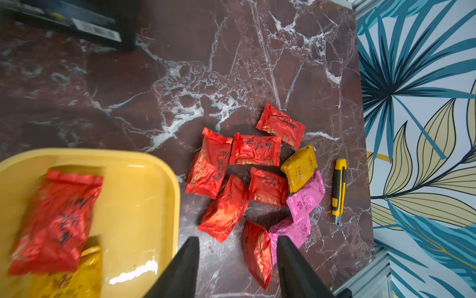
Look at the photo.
Input: Along the gripper's pointing direction, how far is the fingertip plane from the yellow tea bag at pixel (300, 166)?
Output: 21.8 centimetres
Input: Measure the sideways offset of the yellow tea bag at pixel (300, 166) from the jaws.
Output: right: 12.5 centimetres
Input: Determine if the end effector, advanced 13 centimetres along its pointing direction, would still be short of the yellow utility knife at pixel (341, 164).
Output: yes
Input: how much further does the gripper need to advance to be level with the red sachet at pixel (210, 162)
Output: 16.0 centimetres
